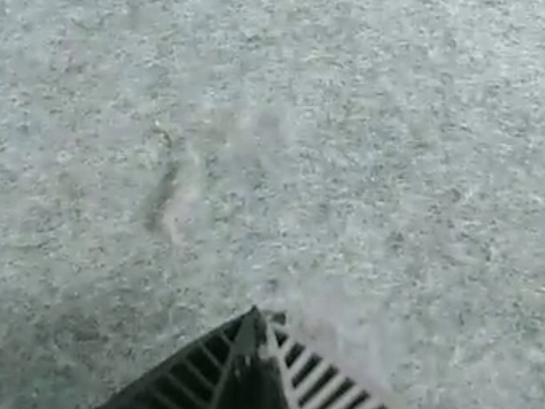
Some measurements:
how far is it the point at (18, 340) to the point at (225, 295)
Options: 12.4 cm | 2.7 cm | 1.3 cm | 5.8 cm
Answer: 5.8 cm
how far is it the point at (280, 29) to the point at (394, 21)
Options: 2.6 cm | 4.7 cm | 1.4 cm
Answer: 4.7 cm
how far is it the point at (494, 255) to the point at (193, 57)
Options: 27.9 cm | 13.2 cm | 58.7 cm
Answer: 13.2 cm
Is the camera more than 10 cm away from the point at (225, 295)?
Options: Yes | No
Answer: Yes
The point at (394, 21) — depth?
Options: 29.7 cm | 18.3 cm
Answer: 29.7 cm
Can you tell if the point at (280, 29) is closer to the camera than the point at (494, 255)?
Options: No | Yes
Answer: No
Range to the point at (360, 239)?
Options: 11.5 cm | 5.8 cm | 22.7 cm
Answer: 22.7 cm
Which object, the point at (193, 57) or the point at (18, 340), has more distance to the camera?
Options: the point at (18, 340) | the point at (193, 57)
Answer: the point at (193, 57)
